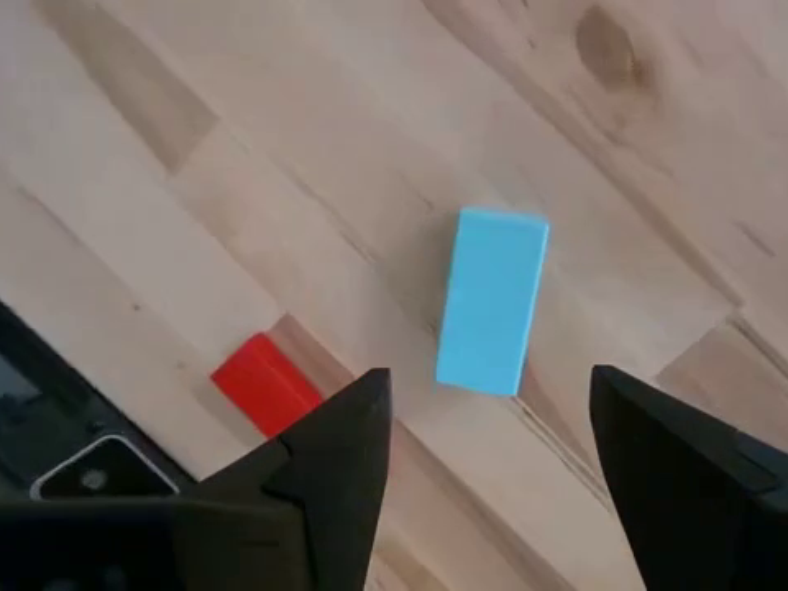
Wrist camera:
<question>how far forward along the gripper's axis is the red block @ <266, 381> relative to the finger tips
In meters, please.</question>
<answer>0.092 meters</answer>
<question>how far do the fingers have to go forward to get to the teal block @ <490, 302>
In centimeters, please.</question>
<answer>7.1 centimeters</answer>
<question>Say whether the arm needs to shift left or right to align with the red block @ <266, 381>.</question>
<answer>left</answer>
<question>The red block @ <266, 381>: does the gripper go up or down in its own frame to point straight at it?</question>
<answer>down</answer>
